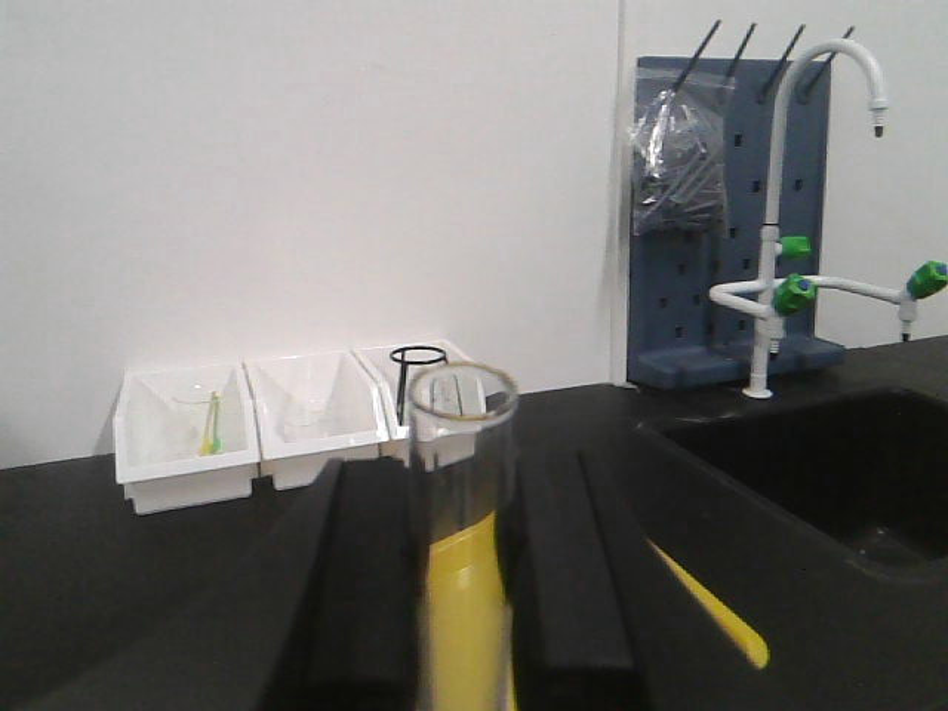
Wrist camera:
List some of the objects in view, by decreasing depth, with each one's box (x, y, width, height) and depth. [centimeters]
- blue drying rack: [627, 59, 217, 331]; 130.1 cm
- black sink: [661, 390, 287, 177]; 126.3 cm
- white lab faucet: [710, 39, 238, 359]; 117.2 cm
- clear plastic bag: [630, 68, 103, 168]; 116.7 cm
- white plastic bin: [354, 338, 117, 126]; 112.1 cm
- white plastic bin: [246, 351, 142, 138]; 110.1 cm
- black ring stand: [390, 345, 57, 80]; 106.8 cm
- white plastic bin: [113, 363, 146, 151]; 101.2 cm
- yellow spatula: [650, 542, 120, 128]; 57.3 cm

